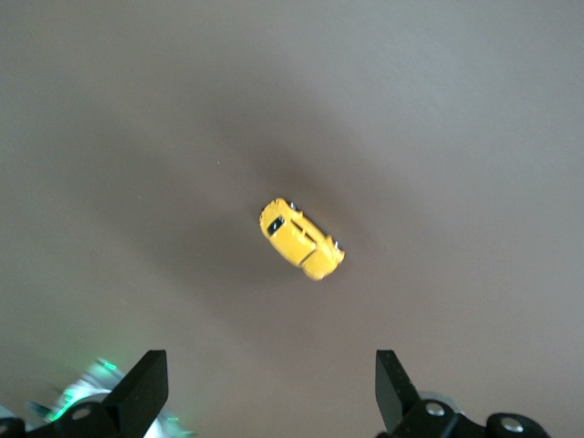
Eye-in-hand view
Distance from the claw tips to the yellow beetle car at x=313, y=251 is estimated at 22.6 centimeters.
